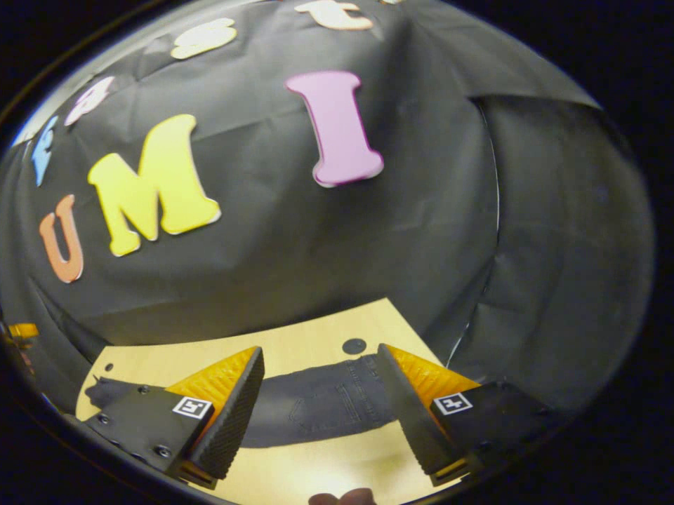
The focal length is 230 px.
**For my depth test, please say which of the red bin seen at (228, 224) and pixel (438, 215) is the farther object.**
no red bin visible

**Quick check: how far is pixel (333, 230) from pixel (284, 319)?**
312 millimeters

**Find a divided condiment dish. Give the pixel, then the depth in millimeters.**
not in this picture

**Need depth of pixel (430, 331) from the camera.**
696 millimeters

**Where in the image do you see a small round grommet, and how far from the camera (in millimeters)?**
(354, 346), 477 millimeters

